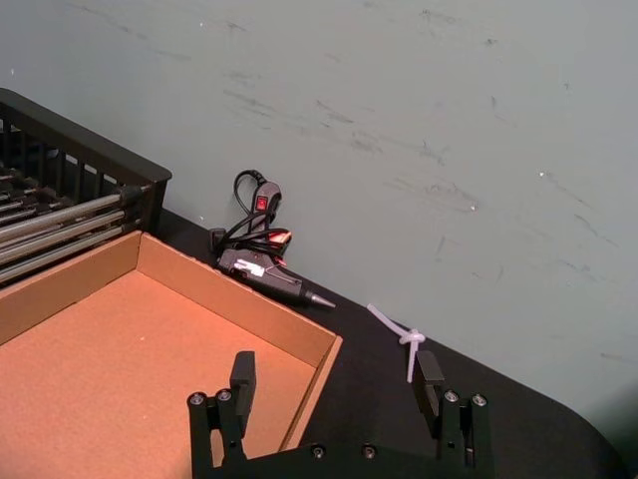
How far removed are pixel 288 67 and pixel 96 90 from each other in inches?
9.57

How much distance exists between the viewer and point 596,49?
29.4cm

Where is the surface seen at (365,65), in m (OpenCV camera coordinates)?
(0.039, -0.160, 0.348)

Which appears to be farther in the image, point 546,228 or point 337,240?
point 337,240

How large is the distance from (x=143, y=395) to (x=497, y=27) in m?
0.377

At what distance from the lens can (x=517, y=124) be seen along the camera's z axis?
32.8 centimetres

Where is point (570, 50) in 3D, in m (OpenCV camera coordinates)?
(0.192, -0.150, 0.299)

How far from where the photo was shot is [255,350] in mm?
326

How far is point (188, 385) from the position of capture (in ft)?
0.902

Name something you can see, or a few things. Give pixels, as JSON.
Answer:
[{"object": "white cable tie", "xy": [415, 337]}]

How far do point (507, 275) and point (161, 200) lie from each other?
331 millimetres

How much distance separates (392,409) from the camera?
1.064ft

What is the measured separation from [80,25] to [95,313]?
335 mm

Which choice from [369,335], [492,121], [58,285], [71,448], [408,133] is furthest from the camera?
[369,335]

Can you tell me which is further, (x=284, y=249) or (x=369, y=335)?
(x=284, y=249)

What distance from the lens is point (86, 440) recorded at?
0.221 meters

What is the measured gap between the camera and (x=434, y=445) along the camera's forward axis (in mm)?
307

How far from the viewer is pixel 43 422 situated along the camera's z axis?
22.1cm
